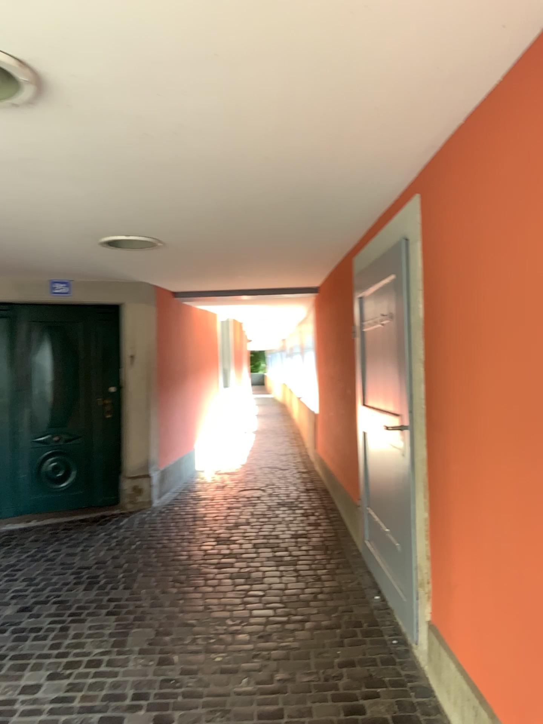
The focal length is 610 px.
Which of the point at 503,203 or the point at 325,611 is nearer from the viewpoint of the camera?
the point at 503,203

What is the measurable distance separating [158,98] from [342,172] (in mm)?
973

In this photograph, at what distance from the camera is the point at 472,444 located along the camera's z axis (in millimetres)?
2020

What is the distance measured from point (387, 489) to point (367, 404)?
66 centimetres

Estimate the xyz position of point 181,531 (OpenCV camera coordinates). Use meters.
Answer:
(-0.69, 1.30, 4.59)

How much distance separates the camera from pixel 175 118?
193cm

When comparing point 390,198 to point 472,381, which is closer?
point 472,381

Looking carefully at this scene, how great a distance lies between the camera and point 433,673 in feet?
8.02

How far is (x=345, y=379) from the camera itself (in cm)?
495

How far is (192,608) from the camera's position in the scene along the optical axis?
3283 mm

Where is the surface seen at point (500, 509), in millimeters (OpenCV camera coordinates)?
(676, 442, 1796)

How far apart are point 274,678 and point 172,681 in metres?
0.43

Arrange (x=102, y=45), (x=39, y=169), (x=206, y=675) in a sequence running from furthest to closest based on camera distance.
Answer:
(x=206, y=675)
(x=39, y=169)
(x=102, y=45)

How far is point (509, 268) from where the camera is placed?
5.58 ft

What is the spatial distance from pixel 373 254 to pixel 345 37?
197cm

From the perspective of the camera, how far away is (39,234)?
3.50 metres

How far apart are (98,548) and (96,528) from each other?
0.50 meters

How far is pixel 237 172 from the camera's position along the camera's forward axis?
8.16 ft

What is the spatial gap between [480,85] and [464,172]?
1.05 feet

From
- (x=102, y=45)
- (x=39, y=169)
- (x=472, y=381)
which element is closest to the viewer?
(x=102, y=45)

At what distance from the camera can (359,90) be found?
69.5 inches

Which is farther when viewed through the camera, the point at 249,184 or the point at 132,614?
the point at 132,614

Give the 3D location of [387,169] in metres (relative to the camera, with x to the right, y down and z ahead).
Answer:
(0.47, -0.79, 2.50)
